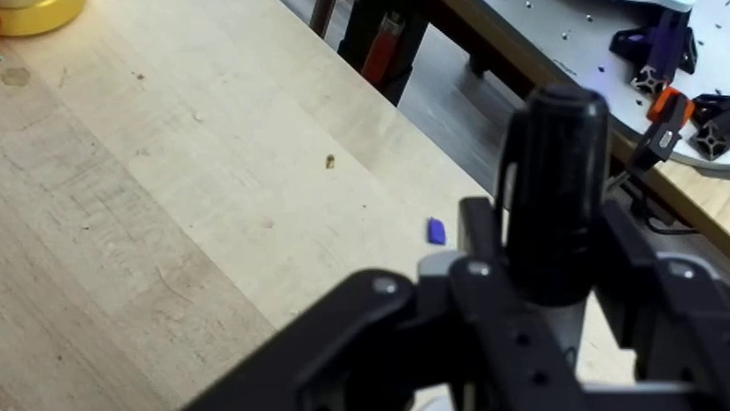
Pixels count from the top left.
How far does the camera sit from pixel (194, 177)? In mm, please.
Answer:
319 mm
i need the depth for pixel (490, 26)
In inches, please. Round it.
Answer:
20 in
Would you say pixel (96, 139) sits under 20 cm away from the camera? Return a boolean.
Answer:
false
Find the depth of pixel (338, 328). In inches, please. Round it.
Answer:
4 in
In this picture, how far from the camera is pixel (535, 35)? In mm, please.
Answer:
503 mm
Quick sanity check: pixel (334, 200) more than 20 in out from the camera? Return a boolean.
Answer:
false
